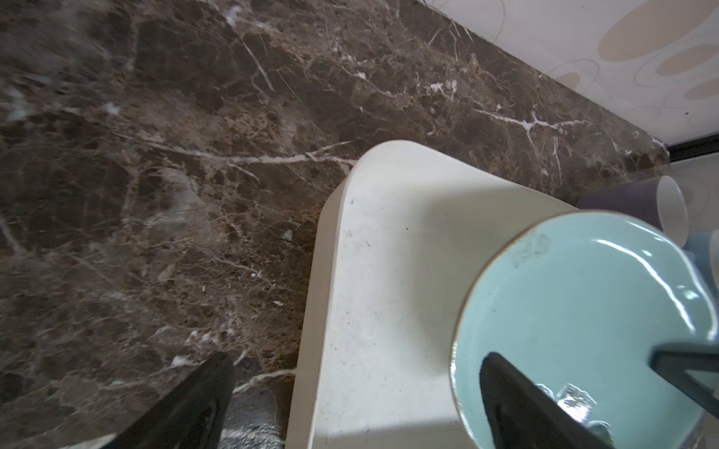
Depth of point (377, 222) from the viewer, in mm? 236mm
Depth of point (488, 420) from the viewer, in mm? 90mm
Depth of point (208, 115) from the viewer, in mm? 190mm
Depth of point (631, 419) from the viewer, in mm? 198mm
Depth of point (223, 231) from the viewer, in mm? 186mm
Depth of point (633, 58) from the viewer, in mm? 380mm
